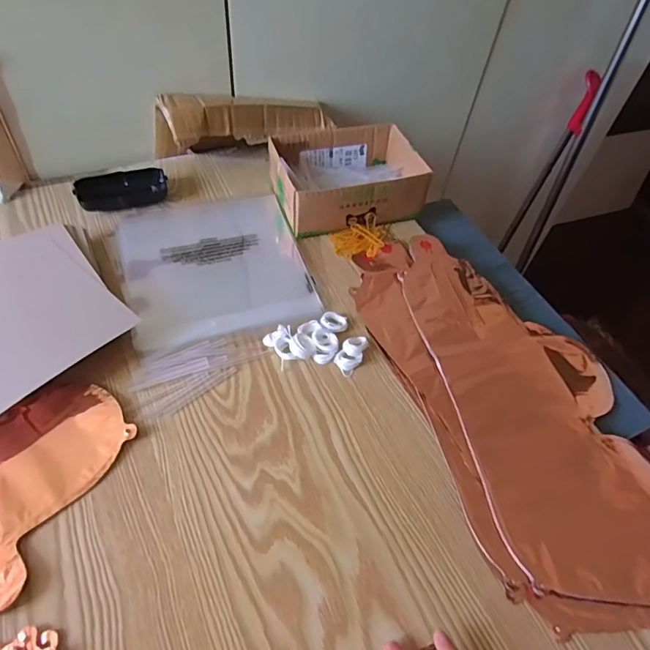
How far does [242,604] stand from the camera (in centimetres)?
36.3

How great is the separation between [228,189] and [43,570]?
1.620ft

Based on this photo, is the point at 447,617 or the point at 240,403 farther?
the point at 240,403

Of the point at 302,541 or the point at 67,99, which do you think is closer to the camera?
the point at 302,541

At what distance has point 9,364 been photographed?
1.468 ft

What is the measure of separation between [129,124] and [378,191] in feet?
1.28

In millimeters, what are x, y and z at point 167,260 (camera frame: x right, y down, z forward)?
(-187, -77, 565)

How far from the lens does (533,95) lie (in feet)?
3.57

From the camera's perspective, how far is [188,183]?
668mm

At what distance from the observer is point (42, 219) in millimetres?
601

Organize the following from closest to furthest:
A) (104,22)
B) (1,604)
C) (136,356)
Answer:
(1,604) < (136,356) < (104,22)

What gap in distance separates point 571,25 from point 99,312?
1.03 meters

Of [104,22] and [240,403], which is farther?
[104,22]

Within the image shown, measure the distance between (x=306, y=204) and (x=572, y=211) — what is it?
159.1cm

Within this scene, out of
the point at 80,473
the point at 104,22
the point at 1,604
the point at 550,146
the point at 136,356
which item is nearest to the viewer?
the point at 1,604

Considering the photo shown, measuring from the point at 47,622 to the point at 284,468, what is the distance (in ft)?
0.67

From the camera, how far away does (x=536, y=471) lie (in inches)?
18.37

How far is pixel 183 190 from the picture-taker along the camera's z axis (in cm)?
66.0

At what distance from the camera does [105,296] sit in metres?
0.50

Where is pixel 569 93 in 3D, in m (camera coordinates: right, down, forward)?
(0.531, -0.502, 1.034)

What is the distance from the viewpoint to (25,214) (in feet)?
1.99

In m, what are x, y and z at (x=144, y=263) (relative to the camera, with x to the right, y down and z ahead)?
(-0.212, -0.073, 0.561)

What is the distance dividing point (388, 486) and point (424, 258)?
28.9 centimetres
